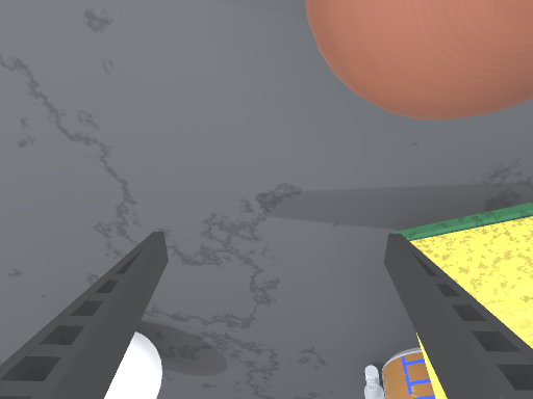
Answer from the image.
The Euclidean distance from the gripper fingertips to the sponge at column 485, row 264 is 70 millimetres.
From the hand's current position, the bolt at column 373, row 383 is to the right.
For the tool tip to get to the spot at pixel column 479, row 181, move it 74 millimetres right, 16 millimetres up and 21 millimetres forward.
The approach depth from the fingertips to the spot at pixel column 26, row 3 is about 22 millimetres.
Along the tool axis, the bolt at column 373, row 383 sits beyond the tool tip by 43 millimetres.
